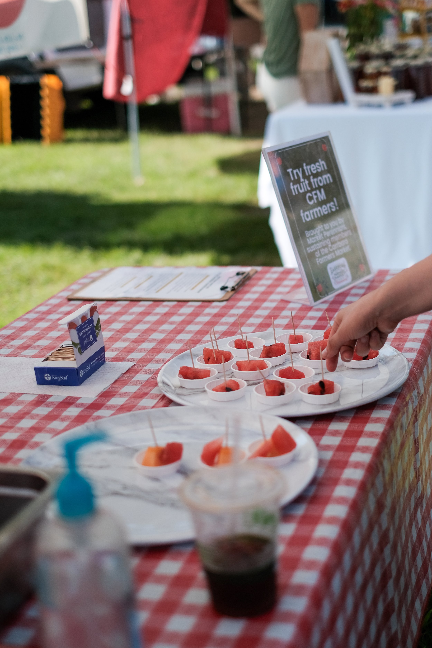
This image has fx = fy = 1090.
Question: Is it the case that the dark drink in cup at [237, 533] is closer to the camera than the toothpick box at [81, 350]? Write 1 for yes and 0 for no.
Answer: 1

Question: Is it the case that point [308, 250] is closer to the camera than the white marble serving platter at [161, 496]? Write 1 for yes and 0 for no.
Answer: 0

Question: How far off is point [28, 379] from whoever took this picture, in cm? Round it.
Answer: about 151 cm

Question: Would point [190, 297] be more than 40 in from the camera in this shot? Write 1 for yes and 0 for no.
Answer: 1

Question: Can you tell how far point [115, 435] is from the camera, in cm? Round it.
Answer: about 129 cm

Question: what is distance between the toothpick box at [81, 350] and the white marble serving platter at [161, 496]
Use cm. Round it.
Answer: about 36 cm

